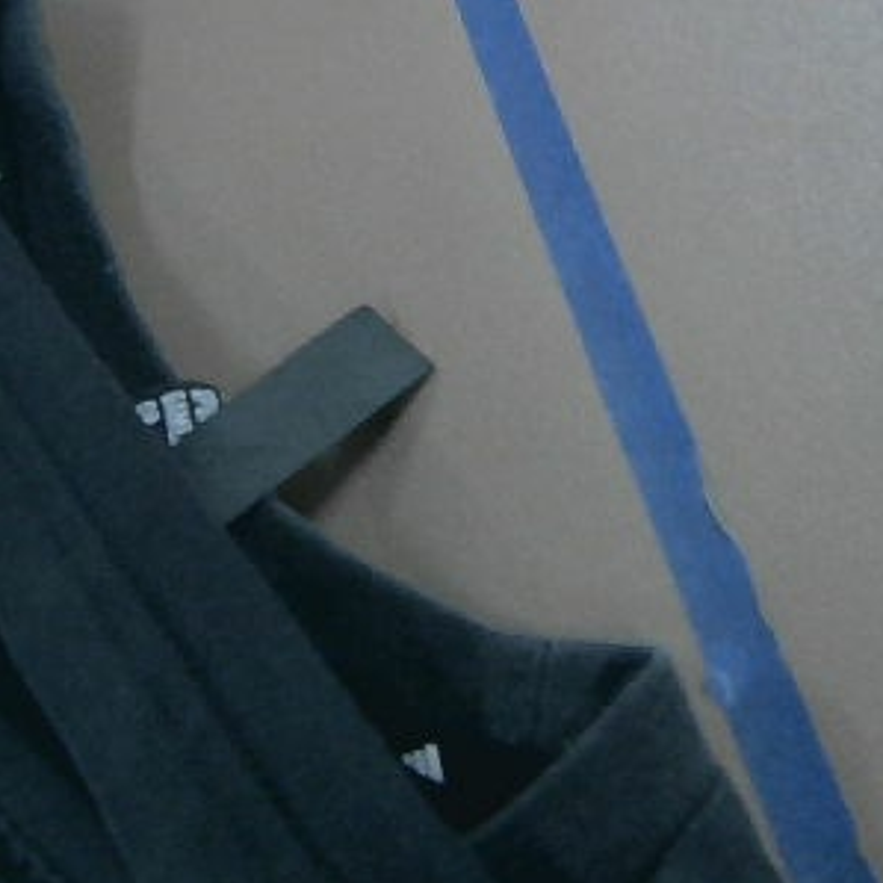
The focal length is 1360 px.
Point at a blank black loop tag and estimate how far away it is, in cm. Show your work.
Location: (311, 414)
Edge pixels: (200, 481), (405, 337)
Size in the image = sqrt((405 - 200)^2 + (481 - 337)^2) = 251 px
Physical size: about 3.7 cm
Depth = focal length * physical size / size in the image = 1360 * 3.7 / 251 = 20.0 cm
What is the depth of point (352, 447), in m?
0.21
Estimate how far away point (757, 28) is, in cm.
22.2
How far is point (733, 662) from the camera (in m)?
0.18
